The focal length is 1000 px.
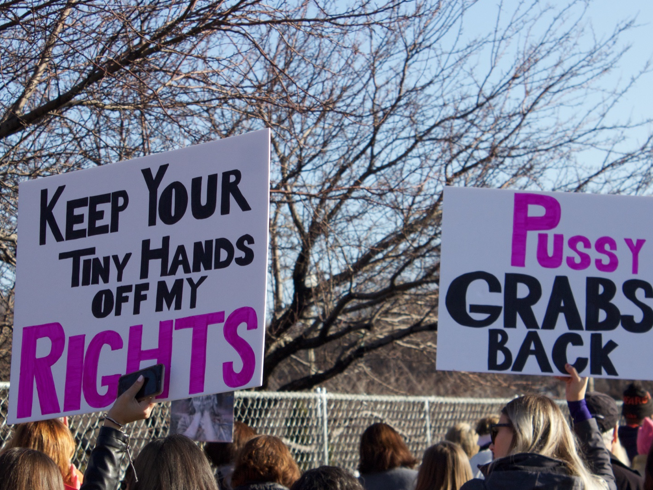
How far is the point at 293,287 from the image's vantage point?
9.22 meters

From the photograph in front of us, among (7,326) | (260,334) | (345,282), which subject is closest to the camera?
(260,334)

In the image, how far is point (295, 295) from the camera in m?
8.96

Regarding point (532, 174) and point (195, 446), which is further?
point (532, 174)

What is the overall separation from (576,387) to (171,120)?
2.78 m

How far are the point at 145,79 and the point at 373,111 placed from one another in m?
2.87

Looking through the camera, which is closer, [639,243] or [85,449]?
[639,243]

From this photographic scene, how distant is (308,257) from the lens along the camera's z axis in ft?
28.3

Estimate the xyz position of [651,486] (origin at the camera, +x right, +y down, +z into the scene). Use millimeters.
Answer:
(971, 720, 2977)

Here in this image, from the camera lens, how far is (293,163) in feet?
28.6

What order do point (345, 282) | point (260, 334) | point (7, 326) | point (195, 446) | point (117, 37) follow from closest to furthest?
1. point (195, 446)
2. point (260, 334)
3. point (117, 37)
4. point (7, 326)
5. point (345, 282)

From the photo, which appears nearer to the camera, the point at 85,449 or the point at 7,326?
the point at 85,449

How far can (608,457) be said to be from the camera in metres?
4.13

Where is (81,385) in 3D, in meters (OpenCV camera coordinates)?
(-0.96, 0.55, 3.96)

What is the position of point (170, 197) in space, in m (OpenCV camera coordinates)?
(-0.62, -0.19, 3.99)

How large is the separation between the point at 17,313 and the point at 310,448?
3.47m

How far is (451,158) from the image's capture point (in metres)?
8.76

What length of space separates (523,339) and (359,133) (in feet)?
13.8

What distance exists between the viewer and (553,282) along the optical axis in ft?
16.2

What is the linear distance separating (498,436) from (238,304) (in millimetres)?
1093

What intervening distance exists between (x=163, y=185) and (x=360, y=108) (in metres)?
4.81

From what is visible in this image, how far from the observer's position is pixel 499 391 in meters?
12.2

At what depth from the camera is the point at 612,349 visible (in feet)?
15.8
